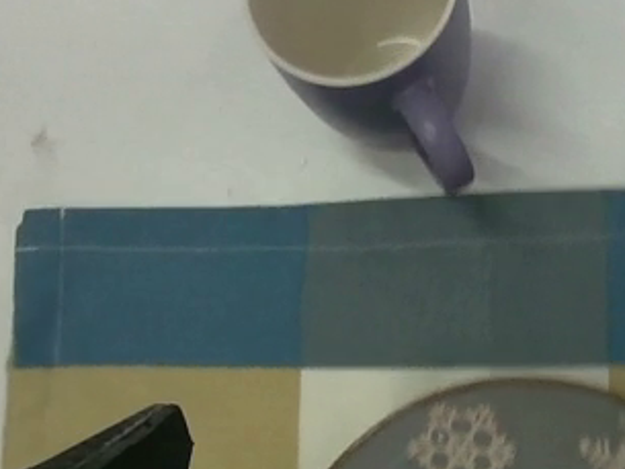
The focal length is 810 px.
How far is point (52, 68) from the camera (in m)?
0.417
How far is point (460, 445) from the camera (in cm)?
34.2
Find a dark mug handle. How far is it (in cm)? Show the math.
Pixel: (421, 107)
Edges: (409, 86), (464, 187)
Apparent size = √((464 - 409)² + (187 - 86)²) = 115 px
Actual size ≈ 4.2 cm
Depth = focal length × actual size / apparent size = 810 × 4.2 / 115 = 29.6 cm
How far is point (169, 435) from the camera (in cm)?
14.0
